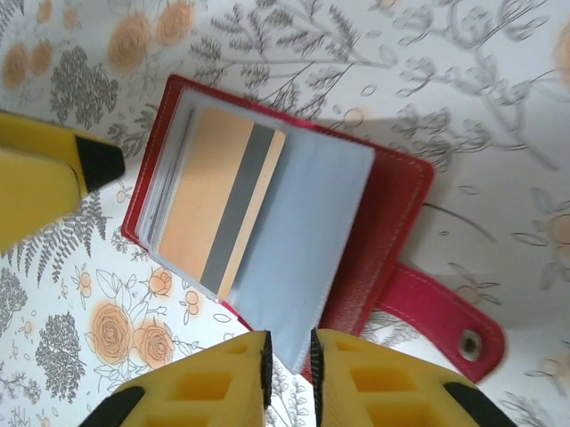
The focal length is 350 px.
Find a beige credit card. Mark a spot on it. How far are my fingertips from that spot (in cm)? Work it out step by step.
Where the fingertips would meet: pixel (292, 345), depth ≈ 9.3 cm
Beige credit card: pixel (234, 151), depth ≈ 17.1 cm
Ahead = object depth − fingertip depth = 17.1 − 9.3 = 7.8 cm
Right of the fingertips ≈ -2.7 cm
Down from the fingertips ≈ -6.6 cm
Distance = √(ahead² + right² + down²) = √(7.8² + (-2.7)² + (-6.6)²) = 10.6 cm
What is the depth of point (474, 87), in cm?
13.8
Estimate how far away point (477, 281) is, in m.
0.13
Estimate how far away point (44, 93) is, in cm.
27.9
